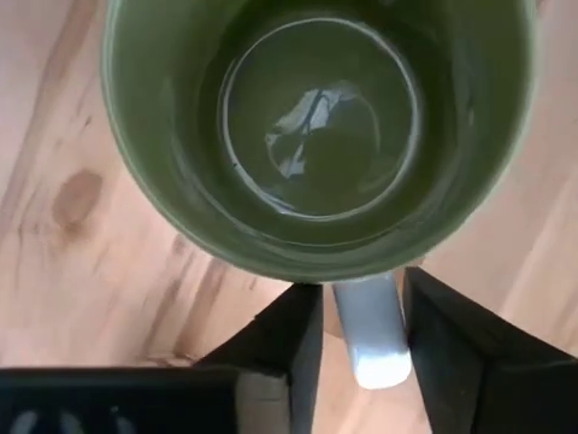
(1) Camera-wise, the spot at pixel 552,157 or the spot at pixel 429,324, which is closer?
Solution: The spot at pixel 429,324.
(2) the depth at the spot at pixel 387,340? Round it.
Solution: 0.10 m.
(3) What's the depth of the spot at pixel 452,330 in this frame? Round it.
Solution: 0.07 m.
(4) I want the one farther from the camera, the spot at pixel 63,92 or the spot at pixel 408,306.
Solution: The spot at pixel 63,92.
